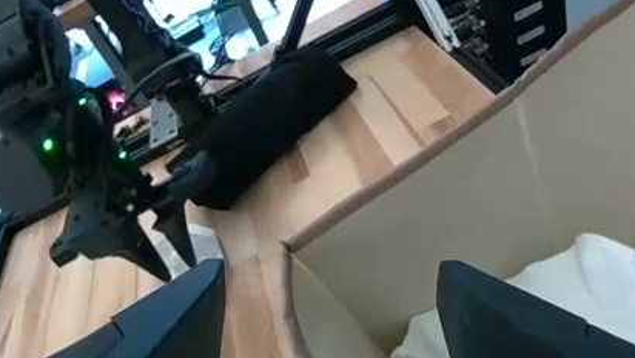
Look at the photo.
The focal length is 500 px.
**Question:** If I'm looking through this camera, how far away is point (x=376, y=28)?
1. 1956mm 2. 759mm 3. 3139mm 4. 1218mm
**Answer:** 2. 759mm

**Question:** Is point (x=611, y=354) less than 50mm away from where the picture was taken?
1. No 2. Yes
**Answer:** 1. No

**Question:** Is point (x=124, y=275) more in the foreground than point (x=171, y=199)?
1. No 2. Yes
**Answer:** 1. No

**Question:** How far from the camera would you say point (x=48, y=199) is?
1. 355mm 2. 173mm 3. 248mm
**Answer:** 1. 355mm

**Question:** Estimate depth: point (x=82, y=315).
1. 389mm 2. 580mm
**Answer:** 2. 580mm

